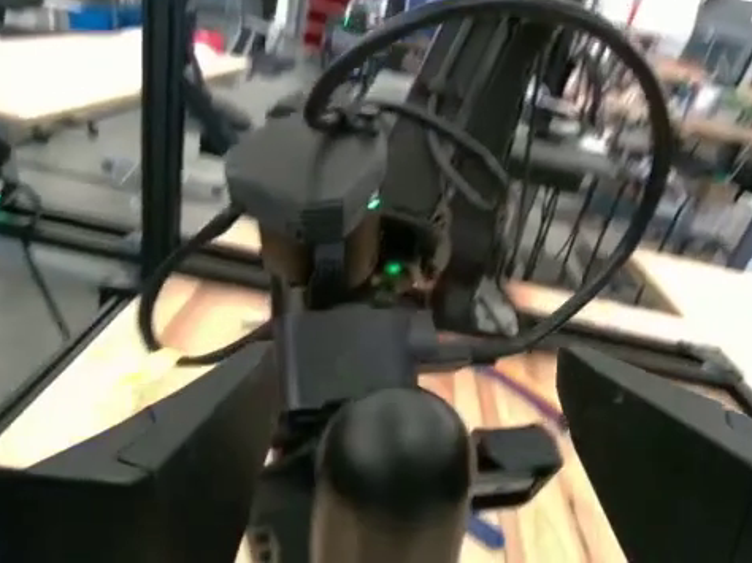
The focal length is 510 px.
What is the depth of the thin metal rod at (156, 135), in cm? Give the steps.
Real span: about 4.3 cm
Endpoints: (141, 135), (182, 135)
Span in pixels = 182 - 141 = 41 px
Depth = focal length * real span / span in pixels = 510 * 4.3 / 41 = 53.5 cm
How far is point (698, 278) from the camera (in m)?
1.066
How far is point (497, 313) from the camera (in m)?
0.649
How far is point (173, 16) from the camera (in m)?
0.488
